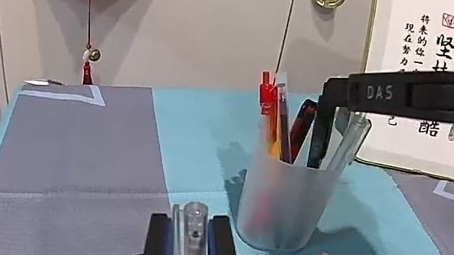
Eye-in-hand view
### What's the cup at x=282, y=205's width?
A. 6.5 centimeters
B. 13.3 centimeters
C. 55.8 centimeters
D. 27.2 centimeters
A. 6.5 centimeters

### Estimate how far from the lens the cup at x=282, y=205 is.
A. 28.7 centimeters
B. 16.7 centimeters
A. 28.7 centimeters

